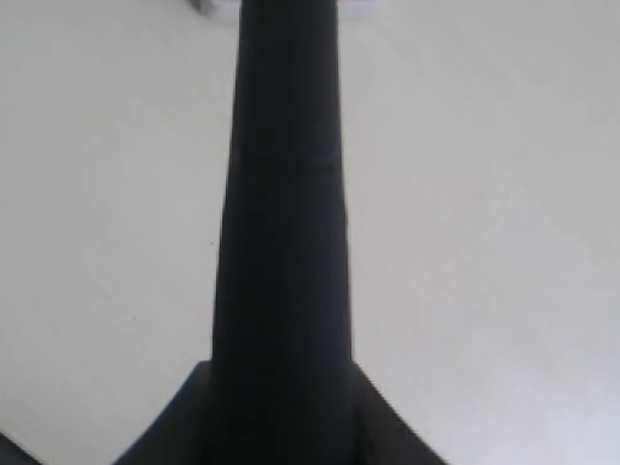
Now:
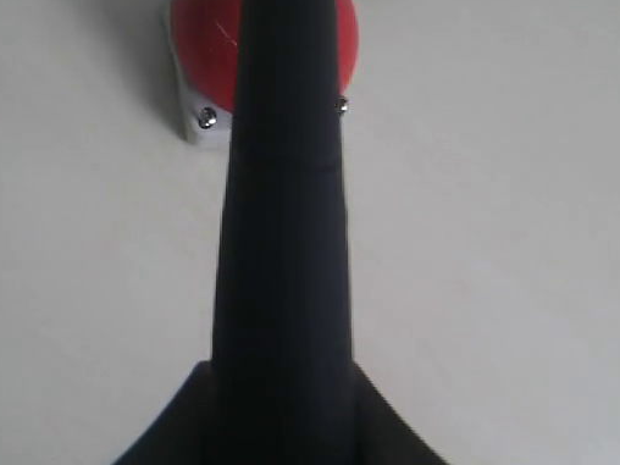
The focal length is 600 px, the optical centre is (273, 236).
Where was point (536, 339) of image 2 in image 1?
[551, 261]
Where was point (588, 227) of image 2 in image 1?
out of view
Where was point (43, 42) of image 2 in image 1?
out of view
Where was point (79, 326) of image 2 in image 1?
[77, 209]
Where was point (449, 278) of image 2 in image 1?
[471, 191]
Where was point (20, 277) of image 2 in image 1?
[14, 151]
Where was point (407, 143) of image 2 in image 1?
[447, 35]
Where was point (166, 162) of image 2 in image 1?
[177, 36]
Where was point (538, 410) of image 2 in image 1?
[541, 331]
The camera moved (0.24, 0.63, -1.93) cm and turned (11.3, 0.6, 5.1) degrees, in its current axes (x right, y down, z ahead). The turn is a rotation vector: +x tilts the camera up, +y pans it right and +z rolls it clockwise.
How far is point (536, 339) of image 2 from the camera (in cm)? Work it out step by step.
Same point in image 1: (551, 261)
Lens distortion: small
Without the rotation = (551, 261) rotated by (-11.3, -0.6, -5.1) degrees = (556, 356)
Parallax in x = 556 - 536 = 20 px
Pixels from centre = 556 - 273 = 283 px
Depth = (focal length * move right - pixels from centre * move ahead) / parallax = (600 * 0.24 - 283 * (-1.93)) / 20 = (144 - (-546.19)) / 20 = 690.19 / 20 = 34.5 cm
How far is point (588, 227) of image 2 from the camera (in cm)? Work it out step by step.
Same point in image 1: out of view, so can't triangulate
Depth ≈ 36.1 cm
